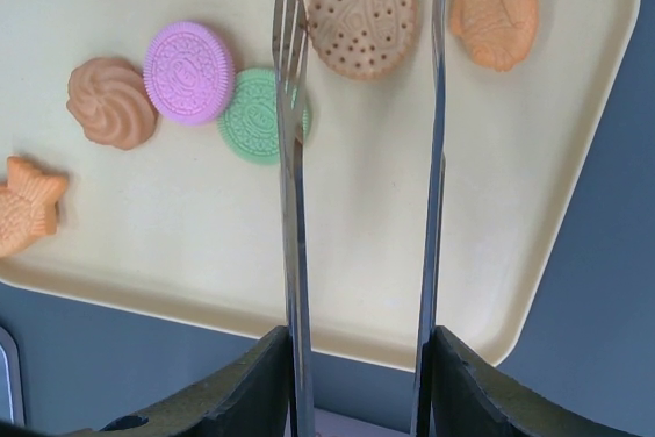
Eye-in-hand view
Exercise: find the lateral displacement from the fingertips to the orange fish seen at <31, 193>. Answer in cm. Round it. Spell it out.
Seventeen centimetres to the left.
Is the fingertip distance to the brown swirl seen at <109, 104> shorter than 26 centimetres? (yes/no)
Yes.
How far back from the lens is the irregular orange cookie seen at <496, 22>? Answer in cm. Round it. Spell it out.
Nineteen centimetres.
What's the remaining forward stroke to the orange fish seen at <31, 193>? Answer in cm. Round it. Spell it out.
Ten centimetres.
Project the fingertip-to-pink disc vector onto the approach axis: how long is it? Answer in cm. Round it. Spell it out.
Twelve centimetres.
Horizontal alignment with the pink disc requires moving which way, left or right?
Left.
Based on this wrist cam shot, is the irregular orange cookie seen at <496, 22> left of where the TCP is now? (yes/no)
No.
